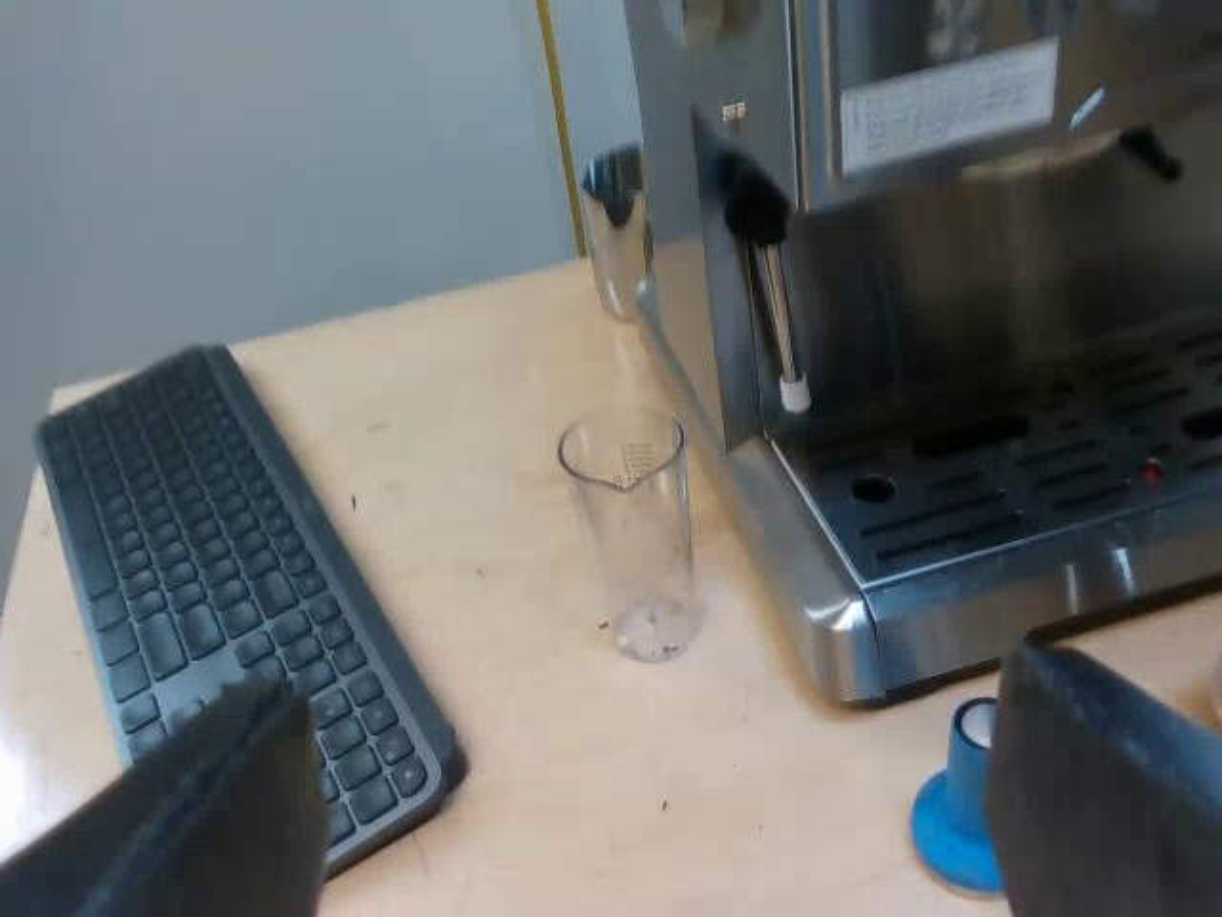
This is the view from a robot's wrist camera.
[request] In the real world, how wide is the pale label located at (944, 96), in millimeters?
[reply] 26 mm
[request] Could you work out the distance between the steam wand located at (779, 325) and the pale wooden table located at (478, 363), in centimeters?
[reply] 29.0 cm
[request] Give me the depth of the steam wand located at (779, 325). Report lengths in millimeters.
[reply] 505 mm
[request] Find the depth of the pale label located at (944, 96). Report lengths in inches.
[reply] 13.7 in
